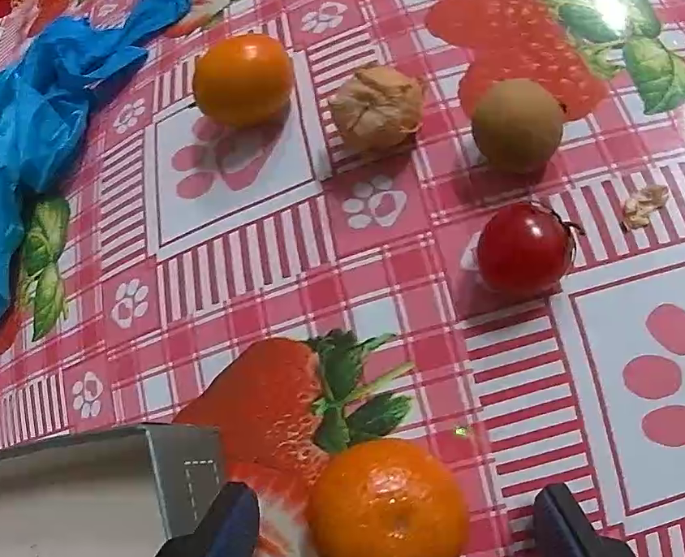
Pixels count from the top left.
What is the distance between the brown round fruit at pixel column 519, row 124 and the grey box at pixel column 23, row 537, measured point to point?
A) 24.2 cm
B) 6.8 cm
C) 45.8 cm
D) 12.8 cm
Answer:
A
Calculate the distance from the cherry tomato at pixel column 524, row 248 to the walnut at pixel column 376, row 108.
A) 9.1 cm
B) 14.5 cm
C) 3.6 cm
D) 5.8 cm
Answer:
D
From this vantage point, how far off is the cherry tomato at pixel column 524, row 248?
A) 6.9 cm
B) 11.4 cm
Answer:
B
